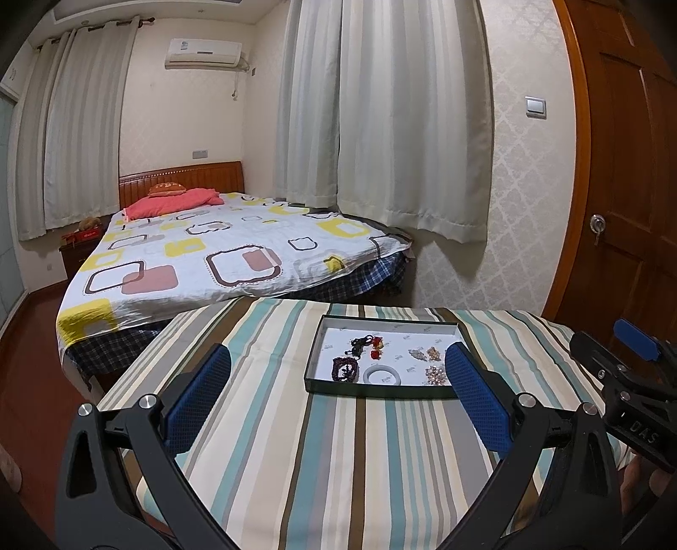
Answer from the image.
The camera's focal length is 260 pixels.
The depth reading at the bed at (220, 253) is 90.1 cm.
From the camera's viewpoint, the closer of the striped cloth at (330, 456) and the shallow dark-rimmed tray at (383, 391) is the striped cloth.
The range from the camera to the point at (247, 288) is 78.1 cm.
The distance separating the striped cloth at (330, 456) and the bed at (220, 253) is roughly 80.8 cm.
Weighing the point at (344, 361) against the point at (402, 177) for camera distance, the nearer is the point at (344, 361).
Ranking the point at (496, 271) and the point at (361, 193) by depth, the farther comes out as the point at (361, 193).
